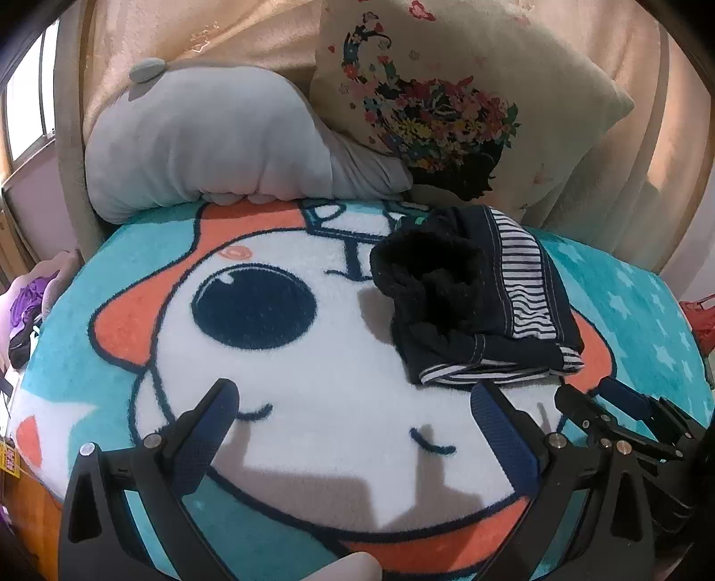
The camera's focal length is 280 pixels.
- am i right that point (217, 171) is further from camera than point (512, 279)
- yep
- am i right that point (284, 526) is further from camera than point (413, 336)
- nope
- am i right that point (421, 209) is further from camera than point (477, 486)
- yep
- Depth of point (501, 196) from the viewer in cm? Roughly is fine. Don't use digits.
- twenty-nine centimetres
